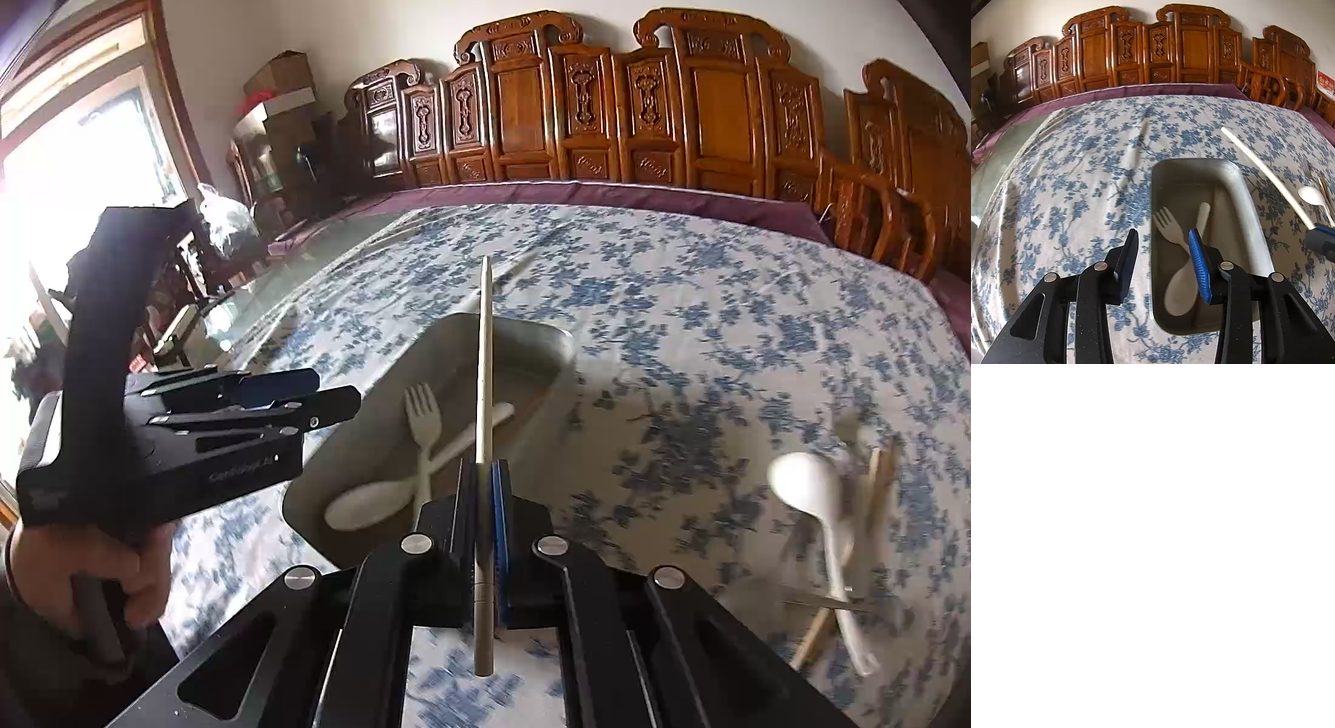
Looking through the camera, the grey metal tray at (x=1240, y=196) is about 20.9 centimetres away.
The estimated distance from the pale fork at (x=1169, y=224) to the spot at (x=1073, y=172) is 21.9 centimetres.
The distance between the lens and the white spoon at (x=1312, y=196) is 21.7 centimetres.
The distance from the camera to the pale spoon at (x=1181, y=291) is 15.3 centimetres.
Of the spot at (x=1073, y=172) and the pale fork at (x=1169, y=224), nearest the camera position is the pale fork at (x=1169, y=224).
Looking through the camera, the spot at (x=1239, y=134) is about 37.3 centimetres away.
